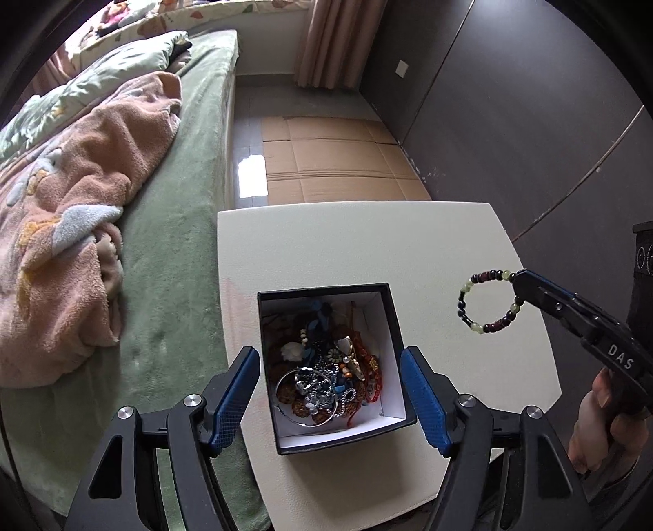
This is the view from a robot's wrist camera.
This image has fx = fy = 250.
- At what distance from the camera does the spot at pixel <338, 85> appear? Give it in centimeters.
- About 125.3 cm.
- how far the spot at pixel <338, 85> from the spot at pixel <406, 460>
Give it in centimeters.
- About 179.6 cm.
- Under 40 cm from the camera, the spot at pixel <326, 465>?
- Yes.
